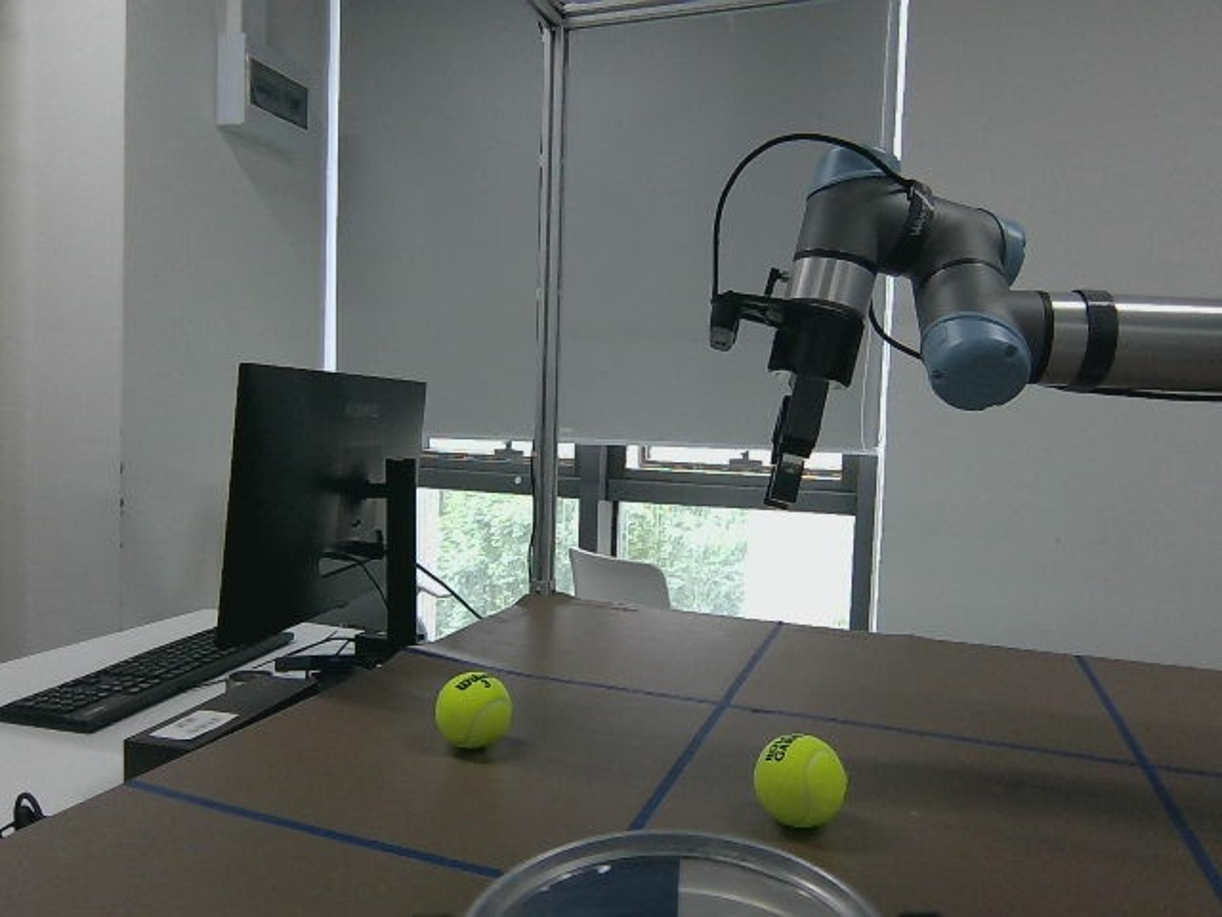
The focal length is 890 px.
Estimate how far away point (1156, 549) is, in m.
2.13
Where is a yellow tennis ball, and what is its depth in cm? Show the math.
Location: (799, 772)
Edges: (800, 734), (800, 826)
Apparent size = 826 - 734 = 92 px
Actual size ~ 6.5 cm
Depth = focal length * actual size / apparent size = 890 * 6.5 / 92 = 62.9 cm
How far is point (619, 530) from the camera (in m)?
2.87
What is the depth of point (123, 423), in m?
2.04
